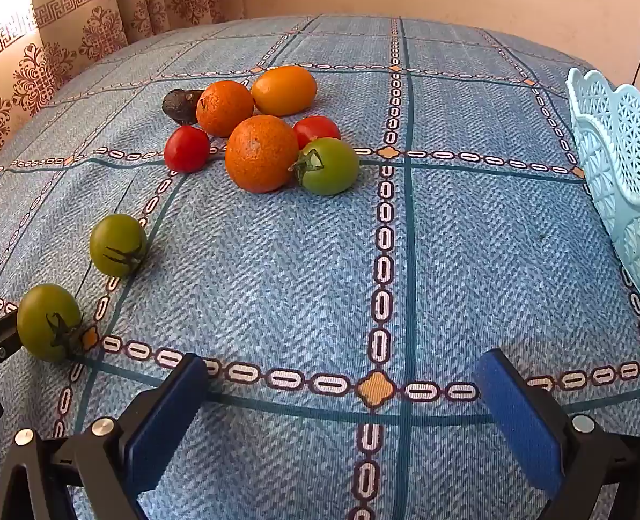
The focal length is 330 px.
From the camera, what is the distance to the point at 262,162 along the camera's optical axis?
0.141 m

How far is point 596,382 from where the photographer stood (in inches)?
3.44

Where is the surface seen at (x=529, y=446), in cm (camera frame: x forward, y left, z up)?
(6.1, -5.2, -4.7)

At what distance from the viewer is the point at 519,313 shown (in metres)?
0.112

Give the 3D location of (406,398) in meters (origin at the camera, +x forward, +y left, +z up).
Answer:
(0.100, -0.028, -0.046)

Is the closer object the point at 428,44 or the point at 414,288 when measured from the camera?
the point at 414,288

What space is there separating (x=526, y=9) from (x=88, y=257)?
1260 mm

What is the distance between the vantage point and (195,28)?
0.429 m

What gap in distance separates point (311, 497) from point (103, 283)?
133 millimetres

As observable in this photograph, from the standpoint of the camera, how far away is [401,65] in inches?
9.85

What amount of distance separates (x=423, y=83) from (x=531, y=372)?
226 mm

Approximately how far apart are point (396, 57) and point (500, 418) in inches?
11.86

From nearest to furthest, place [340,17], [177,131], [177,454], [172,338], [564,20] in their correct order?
[177,454] < [172,338] < [177,131] < [340,17] < [564,20]

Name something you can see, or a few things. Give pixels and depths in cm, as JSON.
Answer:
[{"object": "dark avocado", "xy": [182, 104], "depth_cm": 19.6}, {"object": "stemmed green tomato", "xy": [327, 166], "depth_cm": 14.2}]

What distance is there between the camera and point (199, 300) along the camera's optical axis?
0.424ft

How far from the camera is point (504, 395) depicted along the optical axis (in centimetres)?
7.9

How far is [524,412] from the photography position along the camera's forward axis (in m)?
0.066

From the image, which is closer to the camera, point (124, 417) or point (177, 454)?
point (124, 417)
